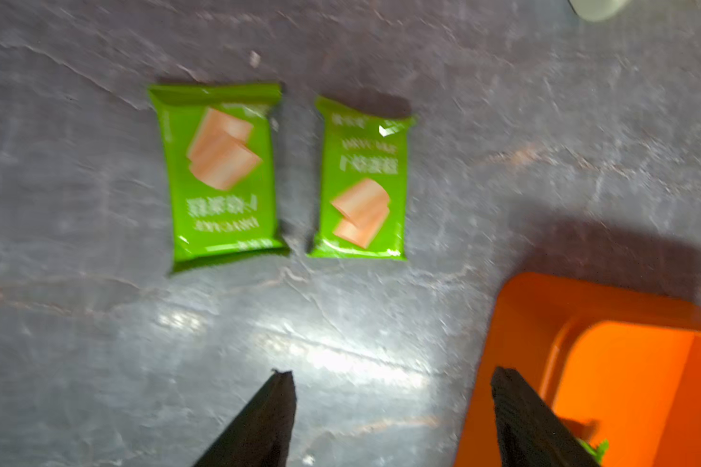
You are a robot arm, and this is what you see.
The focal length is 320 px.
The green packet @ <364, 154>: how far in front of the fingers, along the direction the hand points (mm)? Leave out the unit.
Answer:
90
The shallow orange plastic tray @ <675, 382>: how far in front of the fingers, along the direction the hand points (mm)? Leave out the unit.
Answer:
107
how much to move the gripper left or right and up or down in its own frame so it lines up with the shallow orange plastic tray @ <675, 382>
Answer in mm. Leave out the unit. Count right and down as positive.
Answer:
226, 148
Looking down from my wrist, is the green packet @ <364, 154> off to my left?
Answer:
Yes.
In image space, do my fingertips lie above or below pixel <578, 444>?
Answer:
Above.
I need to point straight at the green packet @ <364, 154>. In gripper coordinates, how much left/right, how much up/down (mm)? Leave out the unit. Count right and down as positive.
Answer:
-15, -37
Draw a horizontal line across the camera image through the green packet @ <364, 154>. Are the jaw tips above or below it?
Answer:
Below.
